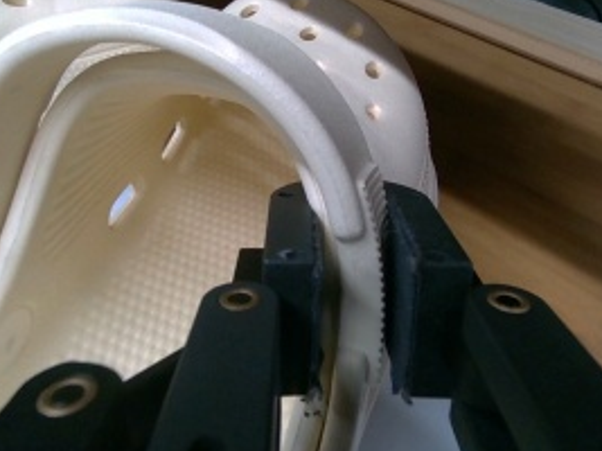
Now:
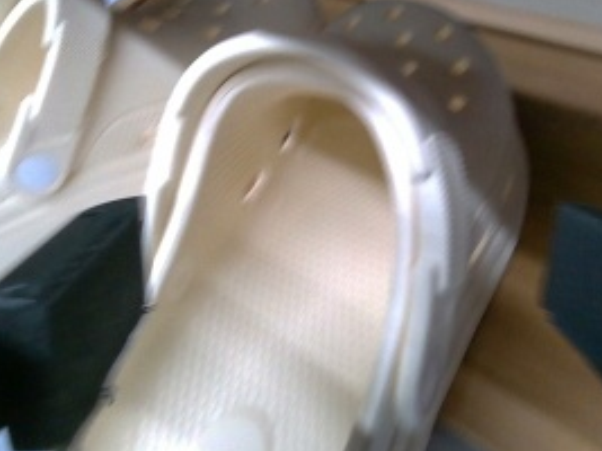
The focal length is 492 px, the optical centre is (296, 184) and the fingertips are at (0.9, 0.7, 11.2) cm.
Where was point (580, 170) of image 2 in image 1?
[532, 154]
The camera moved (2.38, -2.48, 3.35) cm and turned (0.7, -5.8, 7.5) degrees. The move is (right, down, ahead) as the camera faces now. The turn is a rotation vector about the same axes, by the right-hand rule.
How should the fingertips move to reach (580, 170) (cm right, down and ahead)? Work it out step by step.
Same point in image 1: (532, 154)
Lens distortion: small
Without the rotation = (532, 154) rotated by (-0.7, 5.8, -7.5) degrees = (590, 123)
Parallax in y = 123 − 170 = -47 px
Pixels from centre = 123 − 184 = -61 px
Depth = (focal length × move down − pixels from centre × move ahead) / parallax = (492 × (-2.48) − (-61) × 3.35) / (-47) = (-1220.16 − (-204.35)) / (-47) = -1015.81 / (-47) = 21.6 cm
Right of the camera = (x − centre x) × depth / focal length = (580 − 296) × 21.6 / 492 = 12.5 cm
Down from the camera = (y − centre y) × depth / focal length = (170 − 184) × 21.6 / 492 = -0.6 cm
Offset = (right, down, depth) − fingertips = (12.5, -0.6, 21.6) − (0.9, 0.7, 11.2) = (11.6, -1.3, 10.4) cm
Between the fingers? no
